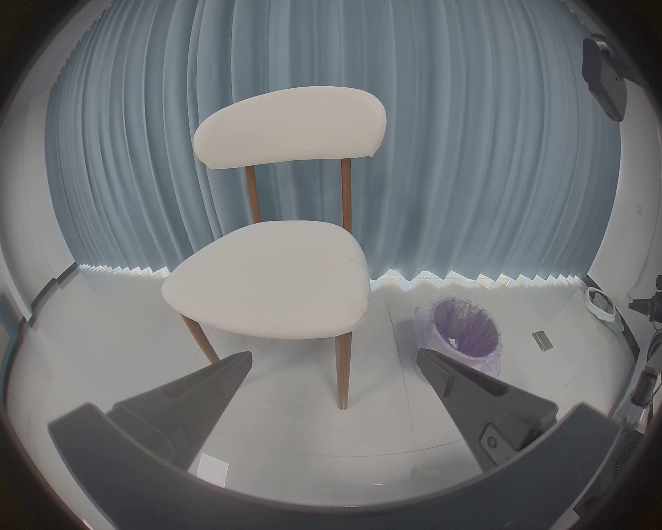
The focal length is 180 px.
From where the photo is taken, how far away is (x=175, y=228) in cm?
77.2

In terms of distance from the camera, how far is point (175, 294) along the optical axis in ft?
0.81

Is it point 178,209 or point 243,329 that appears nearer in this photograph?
point 243,329

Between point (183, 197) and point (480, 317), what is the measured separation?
1.31 meters

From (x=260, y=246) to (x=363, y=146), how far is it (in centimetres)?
31.6

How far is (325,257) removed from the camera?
1.090 feet

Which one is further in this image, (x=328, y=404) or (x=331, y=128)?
(x=328, y=404)

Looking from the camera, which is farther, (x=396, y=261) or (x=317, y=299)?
(x=396, y=261)

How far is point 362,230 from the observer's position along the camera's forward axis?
0.85 metres

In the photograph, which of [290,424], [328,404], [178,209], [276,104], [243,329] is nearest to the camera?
[243,329]

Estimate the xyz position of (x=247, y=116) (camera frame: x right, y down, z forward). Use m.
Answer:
(-0.194, -0.345, 0.316)

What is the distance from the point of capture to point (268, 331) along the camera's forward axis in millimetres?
214

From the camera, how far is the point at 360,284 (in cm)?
27.5

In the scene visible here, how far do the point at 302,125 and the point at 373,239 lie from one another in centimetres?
57.2

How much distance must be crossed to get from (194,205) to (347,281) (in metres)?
0.88

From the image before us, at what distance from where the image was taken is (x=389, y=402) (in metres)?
0.47

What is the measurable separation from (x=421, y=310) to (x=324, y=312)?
0.42m

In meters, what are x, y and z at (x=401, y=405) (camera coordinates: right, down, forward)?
(0.221, 0.440, 0.451)

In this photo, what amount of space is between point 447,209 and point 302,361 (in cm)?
92.7

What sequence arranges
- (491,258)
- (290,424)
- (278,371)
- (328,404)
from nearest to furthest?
1. (290,424)
2. (328,404)
3. (278,371)
4. (491,258)

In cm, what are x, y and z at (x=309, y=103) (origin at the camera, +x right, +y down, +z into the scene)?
(-4.6, -34.6, 29.9)

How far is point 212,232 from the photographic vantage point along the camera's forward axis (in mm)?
771

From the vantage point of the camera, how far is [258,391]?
0.49 metres
